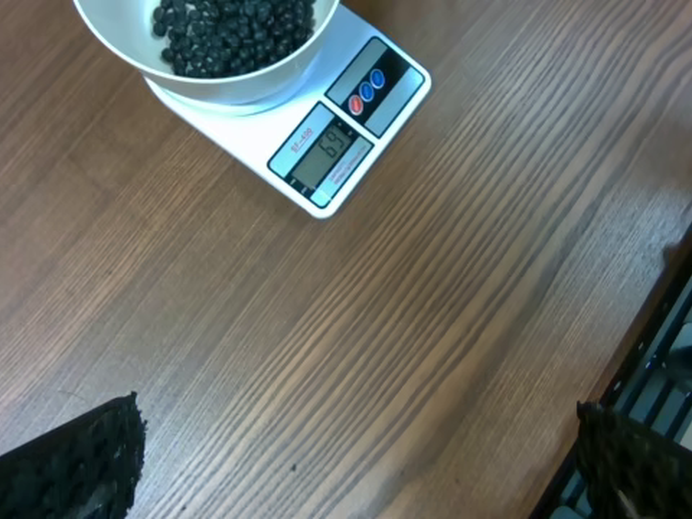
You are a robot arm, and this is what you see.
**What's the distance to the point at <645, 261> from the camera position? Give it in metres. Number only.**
0.379

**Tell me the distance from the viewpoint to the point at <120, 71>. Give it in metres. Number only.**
0.384

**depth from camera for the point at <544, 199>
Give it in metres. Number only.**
0.383

